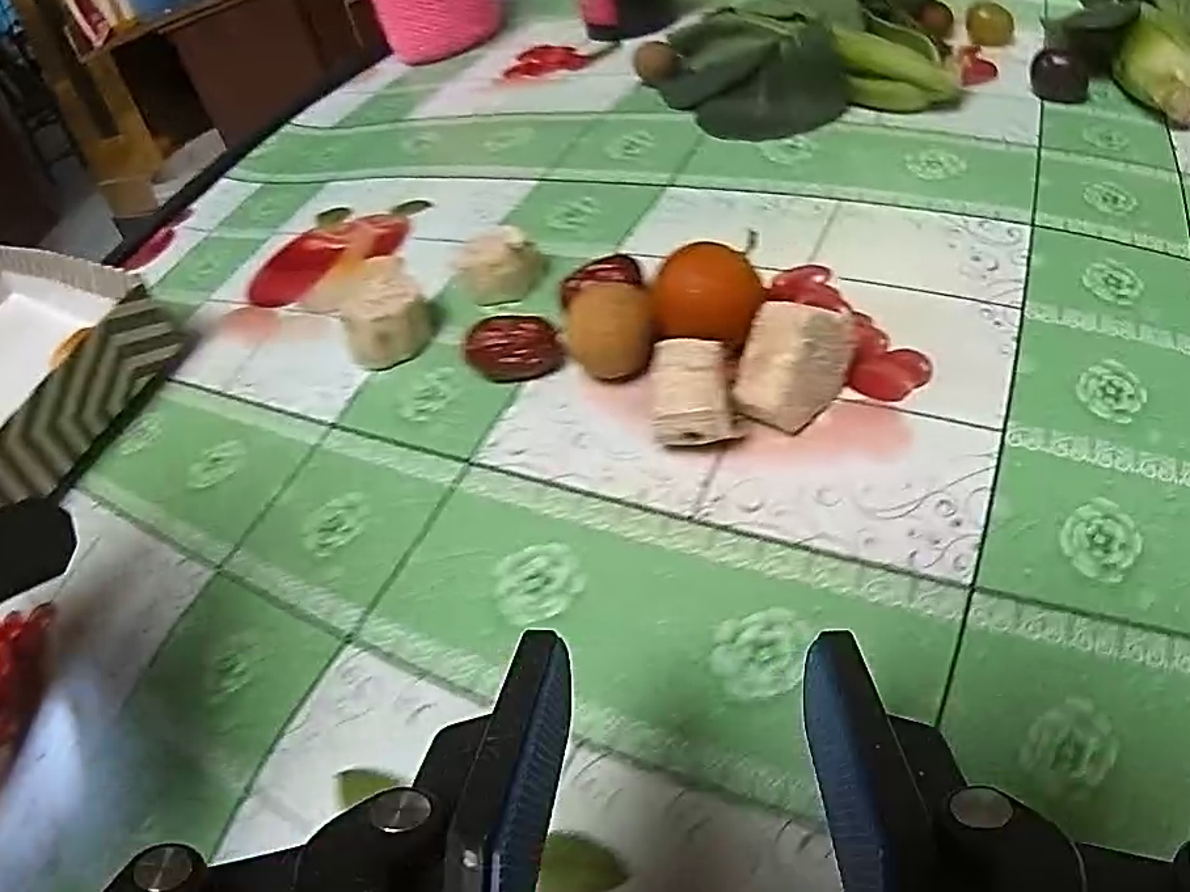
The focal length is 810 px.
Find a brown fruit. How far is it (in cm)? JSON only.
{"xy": [612, 317], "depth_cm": 21.6}
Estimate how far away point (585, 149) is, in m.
0.33
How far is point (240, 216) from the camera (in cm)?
37.2
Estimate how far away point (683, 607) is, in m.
0.18
